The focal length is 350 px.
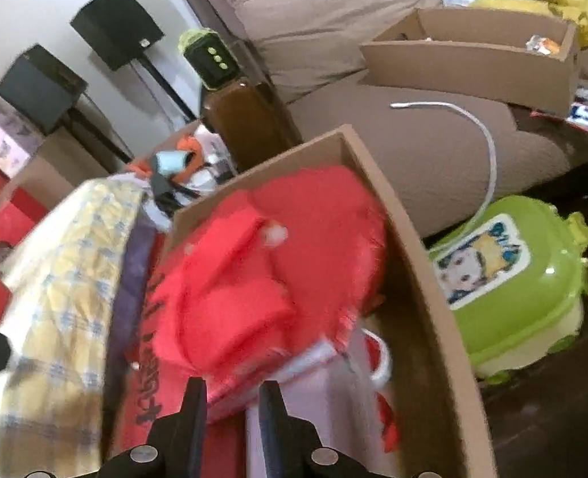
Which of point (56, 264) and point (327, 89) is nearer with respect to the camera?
point (56, 264)

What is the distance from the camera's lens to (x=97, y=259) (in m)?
0.29

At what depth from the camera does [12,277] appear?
0.34 meters

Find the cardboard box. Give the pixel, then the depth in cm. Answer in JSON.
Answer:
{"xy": [438, 318], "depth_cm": 17.4}

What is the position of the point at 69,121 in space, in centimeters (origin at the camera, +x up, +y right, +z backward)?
(38.1, -63.7, -84.1)

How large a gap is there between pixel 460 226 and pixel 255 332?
433 mm

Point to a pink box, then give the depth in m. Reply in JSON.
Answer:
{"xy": [340, 405], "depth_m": 0.145}

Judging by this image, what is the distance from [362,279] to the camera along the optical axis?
0.15 m

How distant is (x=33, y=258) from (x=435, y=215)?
0.52 m

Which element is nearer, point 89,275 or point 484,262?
point 89,275

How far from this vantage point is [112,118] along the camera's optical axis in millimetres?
1006

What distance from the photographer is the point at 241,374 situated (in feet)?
0.46

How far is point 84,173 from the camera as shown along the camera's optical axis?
82.7 cm

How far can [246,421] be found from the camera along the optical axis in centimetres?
15.5

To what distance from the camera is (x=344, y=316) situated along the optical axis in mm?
145

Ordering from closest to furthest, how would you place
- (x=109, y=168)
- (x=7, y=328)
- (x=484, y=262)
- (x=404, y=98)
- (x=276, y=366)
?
(x=276, y=366)
(x=7, y=328)
(x=484, y=262)
(x=404, y=98)
(x=109, y=168)

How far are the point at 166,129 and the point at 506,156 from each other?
39.63 inches

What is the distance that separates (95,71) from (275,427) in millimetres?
1182

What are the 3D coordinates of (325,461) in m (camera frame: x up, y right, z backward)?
(-0.053, 0.010, -0.072)
